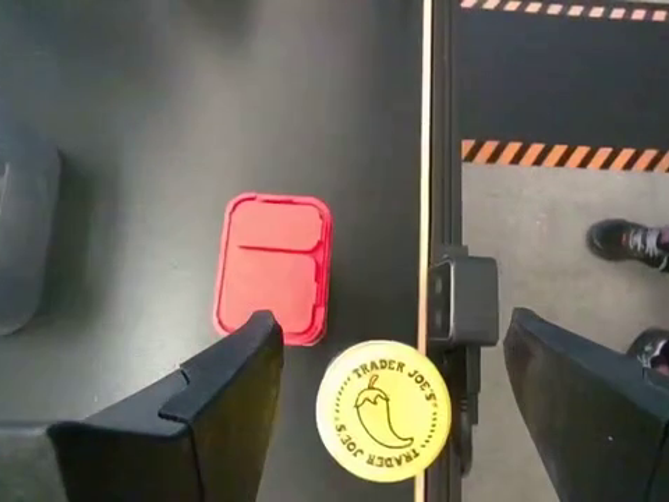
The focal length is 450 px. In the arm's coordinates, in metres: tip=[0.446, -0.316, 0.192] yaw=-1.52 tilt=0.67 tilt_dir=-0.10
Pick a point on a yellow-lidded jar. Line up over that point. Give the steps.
Yellow-lidded jar: pixel (383, 410)
Where the gripper would land: (362, 356)
Error right in the image ≈ 0.007 m
Error up in the image ≈ -0.019 m
Image right, in the arm's axes = (cos(yaw), sin(yaw)) = (cos(-1.52), sin(-1.52)) = (0.051, -0.999)
Image up, in the arm's axes = (-sin(yaw), cos(yaw)) = (0.999, 0.051)
Move = error right * image right + error up * image up = 0.007 * (0.051, -0.999) + (-0.019) * (0.999, 0.051) = (-0.019, -0.008) m
New position = tip + move = (0.446, -0.316) + (-0.019, -0.008) = (0.427, -0.324) m
Distance to move = sqrt((-0.019)^2 + (-0.008)^2) = 0.021 m
Lined up to begin with (within 0.02 m)? 0.021 >= 0.02, so no
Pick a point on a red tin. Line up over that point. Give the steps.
Red tin: pixel (273, 265)
Where the gripper would land: (362, 356)
Error right in the image ≈ -0.035 m
Error up in the image ≈ 0.040 m
Image right, in the arm's axes = (cos(yaw), sin(yaw)) = (cos(-1.52), sin(-1.52)) = (0.051, -0.999)
Image up, in the arm's axes = (-sin(yaw), cos(yaw)) = (0.999, 0.051)
Move = error right * image right + error up * image up = -0.035 * (0.051, -0.999) + 0.040 * (0.999, 0.051) = (0.038, 0.037) m
New position = tip + move = (0.446, -0.316) + (0.038, 0.037) = (0.484, -0.279) m
Distance to move = sqrt(0.038^2 + 0.037^2) = 0.053 m
Lined up to begin with (within 0.02 m)? 0.053 >= 0.02, so no
